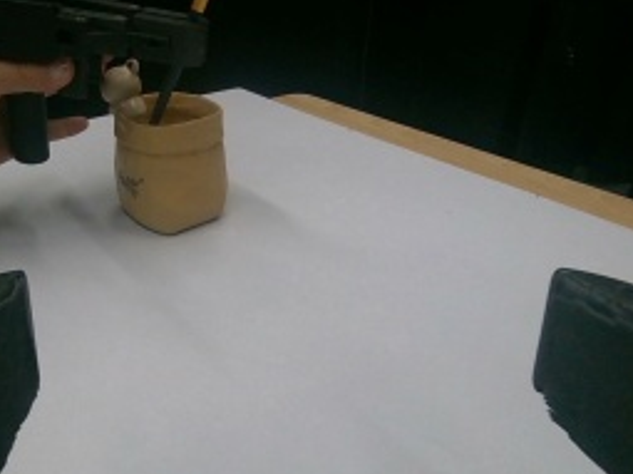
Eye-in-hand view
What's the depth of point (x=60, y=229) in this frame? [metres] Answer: about 0.358 metres
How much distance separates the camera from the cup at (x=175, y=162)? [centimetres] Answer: about 33.8 centimetres
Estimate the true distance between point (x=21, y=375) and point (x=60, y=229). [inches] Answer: about 12.2 inches
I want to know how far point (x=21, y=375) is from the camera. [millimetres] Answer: about 78 millimetres
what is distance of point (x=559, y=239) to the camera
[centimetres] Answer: about 38.7 centimetres
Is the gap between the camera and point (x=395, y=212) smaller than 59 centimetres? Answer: yes
